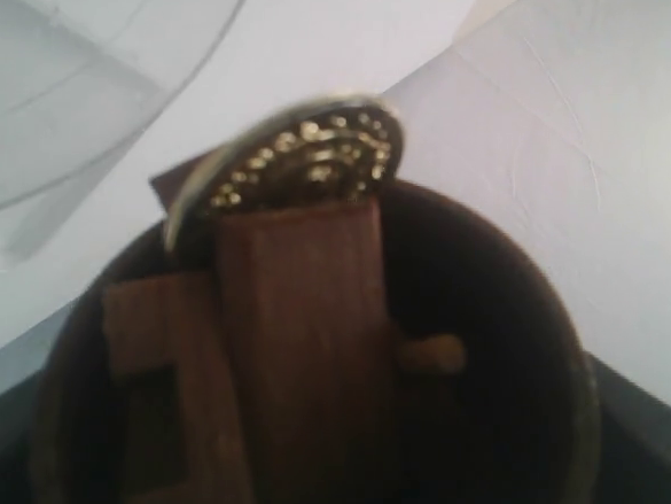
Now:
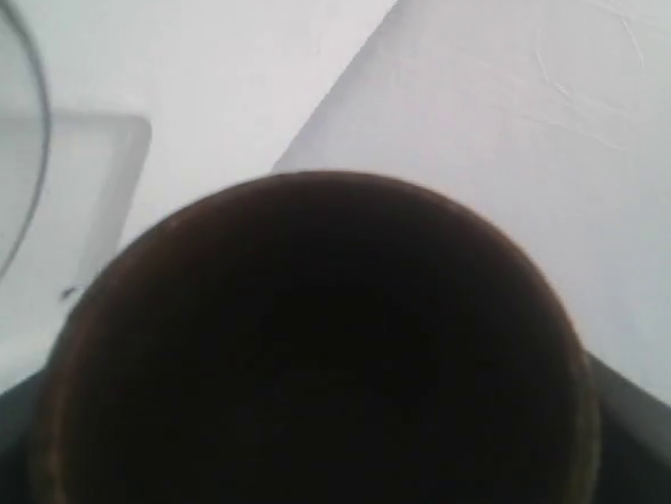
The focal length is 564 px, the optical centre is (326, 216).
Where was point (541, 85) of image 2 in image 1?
[514, 201]
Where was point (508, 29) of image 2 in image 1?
[497, 142]
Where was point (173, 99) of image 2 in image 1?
[200, 89]
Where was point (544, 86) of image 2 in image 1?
[515, 202]
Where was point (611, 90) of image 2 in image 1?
[573, 225]
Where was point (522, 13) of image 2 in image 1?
[512, 132]
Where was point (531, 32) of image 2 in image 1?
[516, 151]
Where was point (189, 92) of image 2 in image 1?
[215, 88]
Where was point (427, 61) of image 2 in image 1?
[418, 145]
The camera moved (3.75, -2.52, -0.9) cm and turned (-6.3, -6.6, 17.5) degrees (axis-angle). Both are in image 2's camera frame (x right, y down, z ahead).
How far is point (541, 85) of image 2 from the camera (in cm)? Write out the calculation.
In image 1: (514, 201)
Lens distortion: small
Corrected for the turn = (514, 201) rotated by (6.3, 6.6, -17.5) degrees = (568, 67)
Shift in x = 568 - 541 = 27 px
Pixels from centre = 568 - 326 = 242 px
Depth = (focal length · move right - pixels from centre · move ahead) / shift = (564 · 3.75 - 242 · (-0.9)) / 27 = (2115 - (-217.8)) / 27 = 2332.8 / 27 = 86.4 cm
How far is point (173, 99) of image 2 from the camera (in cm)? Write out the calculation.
In image 1: (200, 89)
Lens distortion: small
Corrected for the turn = (200, 89) rotated by (6.3, 6.6, -17.5) degrees = (222, 61)
Shift in x = 222 - 173 = 49 px
Pixels from centre = 222 - 326 = -104 px
Depth = (focal length · move right - pixels from centre · move ahead) / shift = (564 · 3.75 - (-104) · (-0.9)) / 49 = (2115 - 93.6) / 49 = 2021.4 / 49 = 41.3 cm
